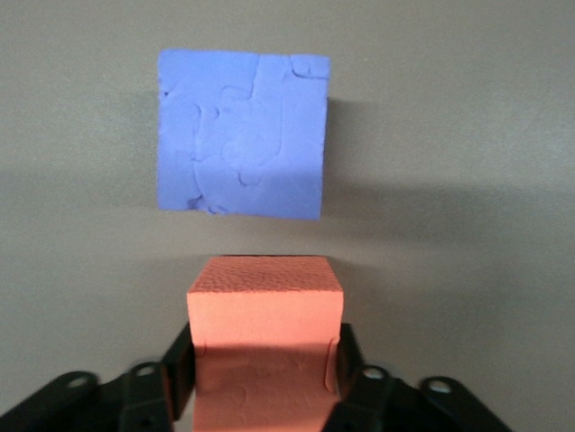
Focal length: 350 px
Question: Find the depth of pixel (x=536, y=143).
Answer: 182 mm

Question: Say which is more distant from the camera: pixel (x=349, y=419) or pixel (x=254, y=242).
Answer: pixel (x=254, y=242)

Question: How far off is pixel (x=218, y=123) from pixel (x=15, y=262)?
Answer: 161 mm

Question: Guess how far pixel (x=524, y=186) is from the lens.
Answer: 185 mm

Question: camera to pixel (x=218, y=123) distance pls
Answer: 127 mm

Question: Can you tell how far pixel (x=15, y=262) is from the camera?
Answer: 200 mm

